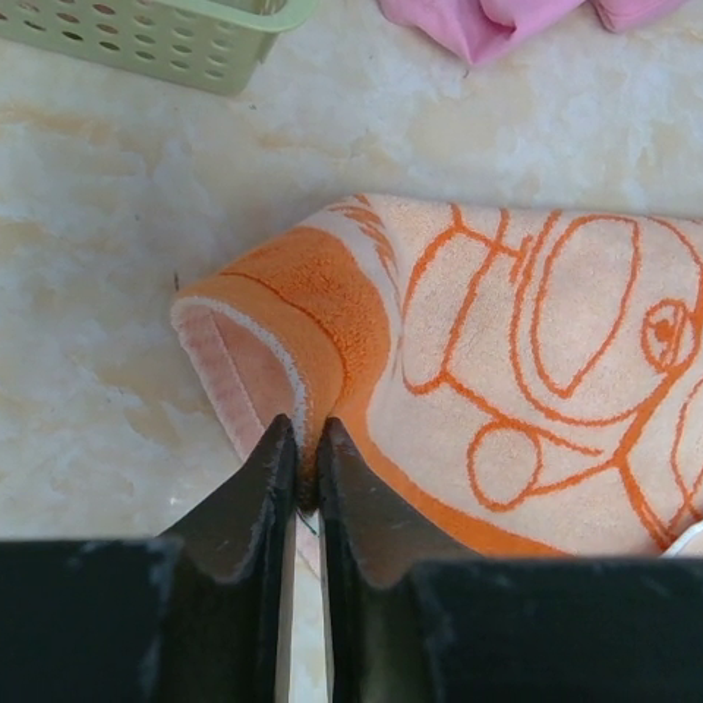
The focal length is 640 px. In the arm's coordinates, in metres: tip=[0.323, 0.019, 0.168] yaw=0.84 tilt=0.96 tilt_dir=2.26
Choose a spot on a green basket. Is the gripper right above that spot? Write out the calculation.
Green basket: pixel (114, 32)
Going straight down, the gripper lands at: (237, 415)
Error right in the image ≈ -0.057 m
Error up in the image ≈ 0.152 m
Image right, in the arm's axes = (cos(yaw), sin(yaw)) = (cos(0.84), sin(0.84)) = (0.667, 0.745)
Image up, in the arm's axes = (-sin(yaw), cos(yaw)) = (-0.745, 0.667)
Move = error right × image right + error up × image up = -0.057 × (0.667, 0.745) + 0.152 × (-0.745, 0.667) = (-0.151, 0.059) m
Target = tip + move = (0.323, 0.019) + (-0.151, 0.059) = (0.172, 0.078) m
Length of the move = √((-0.151)² + 0.059²) = 0.162 m
Lined up (within 0.02 m)? 0.162 ≥ 0.02, so no
